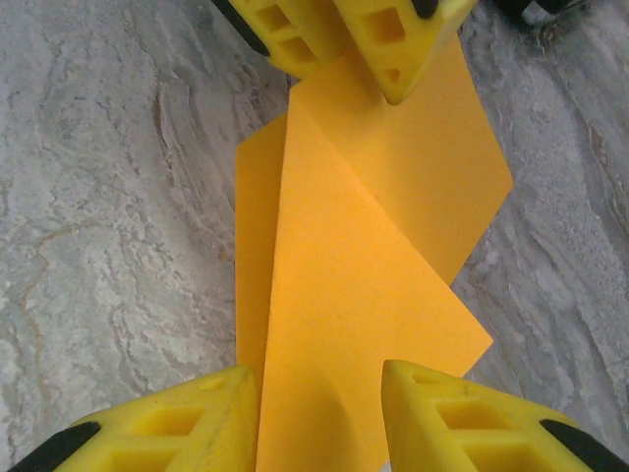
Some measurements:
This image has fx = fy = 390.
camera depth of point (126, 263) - 117 millimetres
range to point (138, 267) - 118 millimetres
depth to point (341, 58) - 114 millimetres
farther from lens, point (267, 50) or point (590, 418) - point (590, 418)
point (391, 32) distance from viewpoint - 100 millimetres
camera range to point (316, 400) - 107 millimetres
